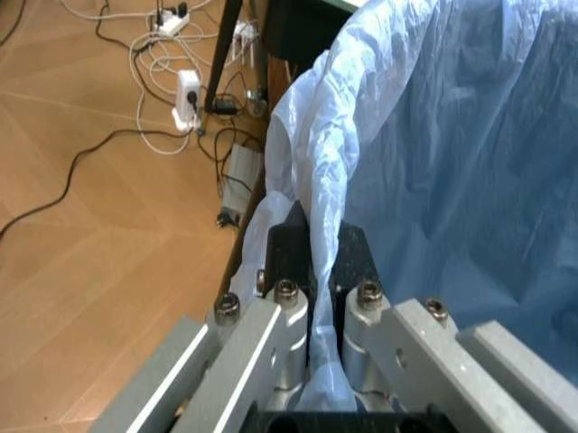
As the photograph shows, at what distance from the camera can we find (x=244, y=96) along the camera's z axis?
1.376m

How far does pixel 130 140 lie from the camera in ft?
3.426

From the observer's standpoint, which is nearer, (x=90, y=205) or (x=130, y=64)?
(x=90, y=205)

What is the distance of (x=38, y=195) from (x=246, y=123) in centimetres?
76.2

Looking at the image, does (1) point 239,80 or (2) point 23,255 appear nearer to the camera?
(2) point 23,255

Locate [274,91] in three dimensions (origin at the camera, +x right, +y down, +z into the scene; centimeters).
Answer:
(-5.5, -37.9, 116.6)

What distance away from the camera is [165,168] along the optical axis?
1041 millimetres

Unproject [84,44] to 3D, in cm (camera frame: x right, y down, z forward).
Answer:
(-83.7, -53.6, 119.0)

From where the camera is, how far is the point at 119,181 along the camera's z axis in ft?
3.122

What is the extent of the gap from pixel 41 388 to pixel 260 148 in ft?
2.933

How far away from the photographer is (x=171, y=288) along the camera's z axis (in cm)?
84.6

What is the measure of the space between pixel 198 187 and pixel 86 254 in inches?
14.86

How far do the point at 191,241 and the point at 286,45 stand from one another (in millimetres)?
801

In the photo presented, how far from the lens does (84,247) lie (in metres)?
0.815

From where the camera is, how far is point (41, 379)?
2.135ft

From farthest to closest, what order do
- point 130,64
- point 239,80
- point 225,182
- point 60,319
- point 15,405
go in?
1. point 239,80
2. point 130,64
3. point 225,182
4. point 60,319
5. point 15,405

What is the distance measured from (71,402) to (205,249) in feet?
1.430

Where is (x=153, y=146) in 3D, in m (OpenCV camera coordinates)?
(-0.494, -0.197, 1.065)

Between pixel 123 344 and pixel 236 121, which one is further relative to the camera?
pixel 236 121

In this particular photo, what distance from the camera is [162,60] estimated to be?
130.8 cm

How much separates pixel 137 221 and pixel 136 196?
0.251 feet

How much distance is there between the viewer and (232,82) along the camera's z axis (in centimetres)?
140.1

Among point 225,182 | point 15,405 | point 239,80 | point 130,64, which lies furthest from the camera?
point 239,80
